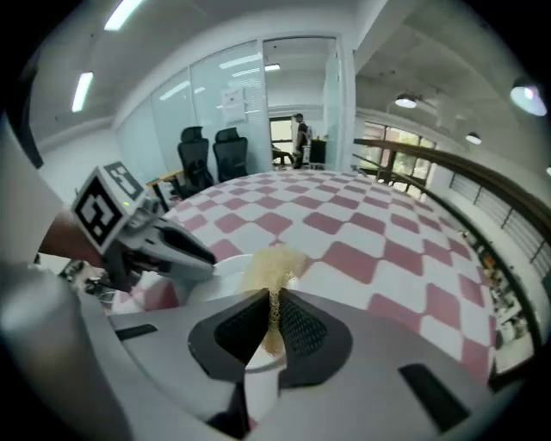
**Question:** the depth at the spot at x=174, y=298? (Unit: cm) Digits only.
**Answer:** 15.5

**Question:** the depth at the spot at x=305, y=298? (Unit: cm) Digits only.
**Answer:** 8.8

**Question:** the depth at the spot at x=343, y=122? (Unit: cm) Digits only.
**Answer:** 121.7

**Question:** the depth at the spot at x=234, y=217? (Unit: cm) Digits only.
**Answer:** 33.8

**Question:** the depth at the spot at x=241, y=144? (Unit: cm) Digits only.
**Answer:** 141.7

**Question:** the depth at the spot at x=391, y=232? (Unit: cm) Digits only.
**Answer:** 23.8

